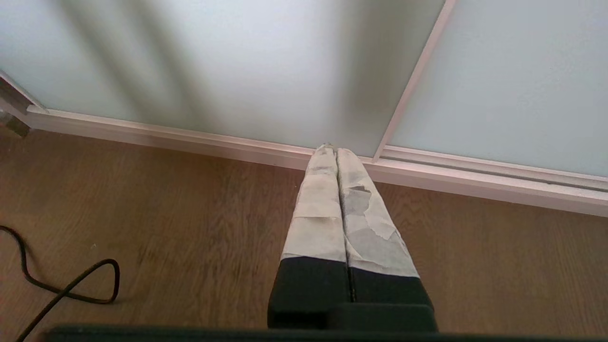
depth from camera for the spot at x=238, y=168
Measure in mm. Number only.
744
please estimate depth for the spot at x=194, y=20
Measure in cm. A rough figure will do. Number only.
44
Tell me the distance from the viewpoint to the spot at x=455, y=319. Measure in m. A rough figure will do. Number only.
0.61
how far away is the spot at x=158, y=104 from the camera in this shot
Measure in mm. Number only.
649
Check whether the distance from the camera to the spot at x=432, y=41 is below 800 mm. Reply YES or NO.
YES
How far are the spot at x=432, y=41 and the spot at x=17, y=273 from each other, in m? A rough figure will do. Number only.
0.89
